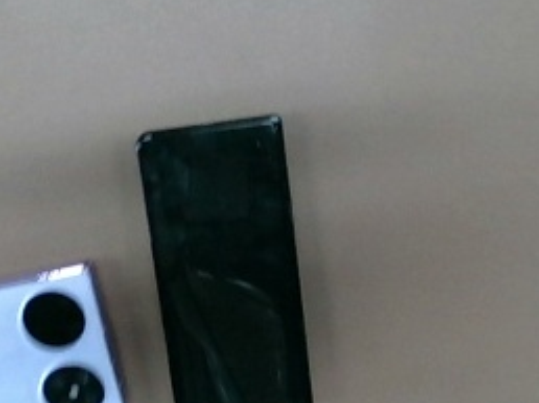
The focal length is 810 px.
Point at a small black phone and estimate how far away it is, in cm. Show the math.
Location: (214, 178)
Opposite edges: (156, 279), (297, 262)
Size in the image = sqrt((297 - 156)^2 + (279 - 262)^2) = 142 px
Actual size: about 7.1 cm
Distance from the camera = focal length * actual size / size in the image = 810 * 7.1 / 142 = 40.5 cm
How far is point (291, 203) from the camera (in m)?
0.400
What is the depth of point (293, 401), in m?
0.422
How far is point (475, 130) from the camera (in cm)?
40.5
